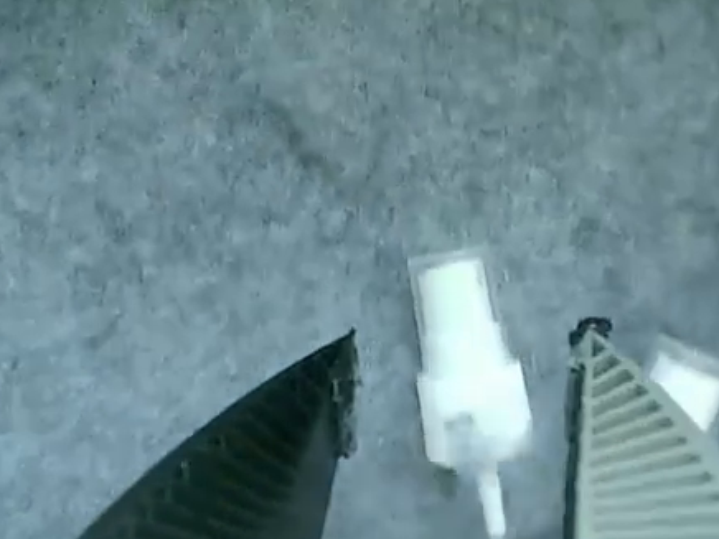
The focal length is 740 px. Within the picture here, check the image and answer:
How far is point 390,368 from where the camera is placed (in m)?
0.166

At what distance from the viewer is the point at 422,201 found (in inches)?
6.45

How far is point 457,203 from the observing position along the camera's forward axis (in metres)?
0.163

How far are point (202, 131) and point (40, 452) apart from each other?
3.28 inches

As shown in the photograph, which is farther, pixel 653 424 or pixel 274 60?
pixel 274 60

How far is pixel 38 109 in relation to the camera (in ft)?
0.571

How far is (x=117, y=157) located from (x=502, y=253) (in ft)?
0.295

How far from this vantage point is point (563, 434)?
0.530 ft

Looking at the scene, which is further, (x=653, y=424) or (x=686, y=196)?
(x=686, y=196)

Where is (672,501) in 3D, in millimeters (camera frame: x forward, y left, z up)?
(88, -37, -27)

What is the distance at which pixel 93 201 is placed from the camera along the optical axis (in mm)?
173

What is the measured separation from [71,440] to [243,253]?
5.9 centimetres

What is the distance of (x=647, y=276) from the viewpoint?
0.521ft

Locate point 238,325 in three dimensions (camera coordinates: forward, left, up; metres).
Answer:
(0.170, 0.027, -0.013)

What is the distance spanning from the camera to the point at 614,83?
15.8cm

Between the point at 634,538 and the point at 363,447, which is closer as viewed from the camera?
the point at 634,538

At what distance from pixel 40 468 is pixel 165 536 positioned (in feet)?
0.335

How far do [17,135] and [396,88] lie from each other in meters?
0.089

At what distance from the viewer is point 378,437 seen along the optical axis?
6.56 inches

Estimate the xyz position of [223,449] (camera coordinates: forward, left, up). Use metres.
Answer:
(0.106, 0.019, -0.025)
